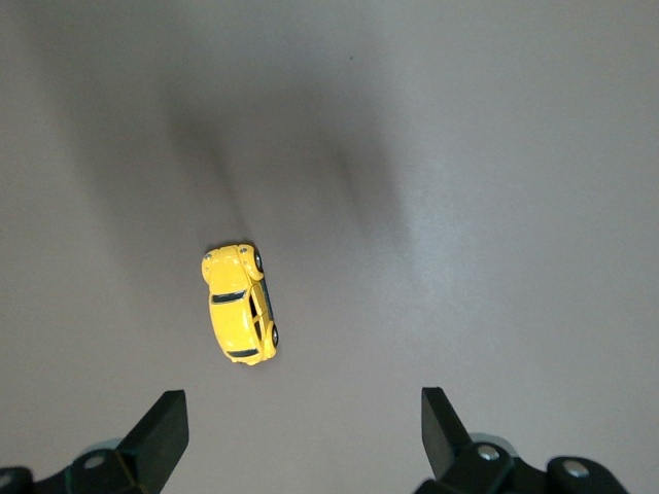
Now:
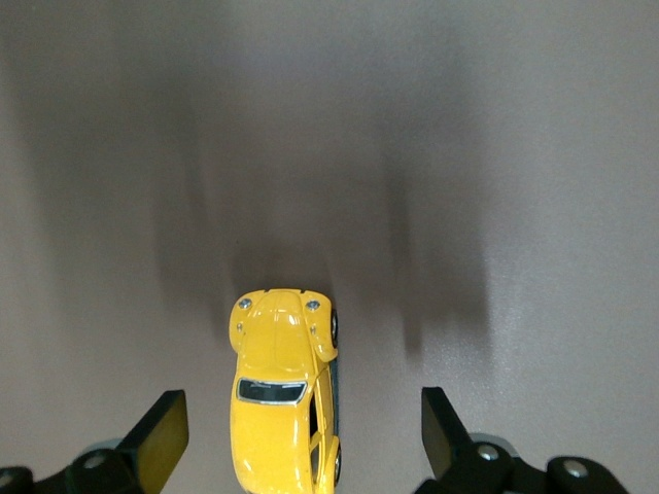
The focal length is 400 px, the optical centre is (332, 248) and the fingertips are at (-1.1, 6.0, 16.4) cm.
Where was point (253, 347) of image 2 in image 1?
[216, 278]
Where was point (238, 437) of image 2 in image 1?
[216, 322]
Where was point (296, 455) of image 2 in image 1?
[246, 325]
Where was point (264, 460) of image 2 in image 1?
[230, 330]
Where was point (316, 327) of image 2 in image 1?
[247, 262]
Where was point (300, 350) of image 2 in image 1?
[240, 275]
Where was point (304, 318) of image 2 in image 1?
[240, 258]
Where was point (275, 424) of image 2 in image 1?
[232, 312]
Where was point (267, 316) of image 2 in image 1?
[220, 261]
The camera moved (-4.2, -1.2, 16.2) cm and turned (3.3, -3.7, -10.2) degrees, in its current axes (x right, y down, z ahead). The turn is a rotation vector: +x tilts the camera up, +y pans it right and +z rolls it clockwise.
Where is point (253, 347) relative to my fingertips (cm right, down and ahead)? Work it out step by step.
Same point in image 1: (216, 278)
Lens distortion: small
Without the rotation = (216, 278) rotated by (-3.3, 3.7, 10.2) degrees = (238, 282)
Parallax in y = 282 - 347 = -65 px
Pixels from centre = 282 - 248 = 34 px
Depth = (focal length · move down - pixels from centre · move ahead) / parallax = (400 · (-1.2) - 34 · 16.2) / (-65) = (-480 - 550.8) / (-65) = -1030.8 / (-65) = 15.9 cm
Right of the camera = (x - centre x) · depth / focal length = (253 - 332) · 15.9 / 400 = -3.1 cm
Down from the camera = (y - centre y) · depth / focal length = (347 - 248) · 15.9 / 400 = 3.9 cm
Offset = (right, down, depth) - fingertips = (-3.1, 3.9, 15.9) - (-1.1, 6.0, 16.4) = (-2.0, -2.1, -0.5) cm
Between the fingers? no
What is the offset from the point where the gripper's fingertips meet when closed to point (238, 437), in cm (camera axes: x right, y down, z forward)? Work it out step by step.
Same point in image 1: (216, 322)
Lens distortion: small
Without the rotation = (216, 322) rotated by (-3.3, 3.7, 10.2) degrees = (229, 325)
Parallax in y = 325 - 437 = -112 px
Pixels from centre = 325 - 248 = 77 px
Depth = (focal length · move down - pixels from centre · move ahead) / parallax = (400 · (-1.2) - 77 · 16.2) / (-112) = (-480 - 1247.4) / (-112) = -1727.4 / (-112) = 15.4 cm
Right of the camera = (x - centre x) · depth / focal length = (238 - 332) · 15.4 / 400 = -3.6 cm
Down from the camera = (y - centre y) · depth / focal length = (437 - 248) · 15.4 / 400 = 7.3 cm
Offset = (right, down, depth) - fingertips = (-3.6, 7.3, 15.4) - (-1.1, 6.0, 16.4) = (-2.5, 1.3, -1.0) cm
Between the fingers? maybe
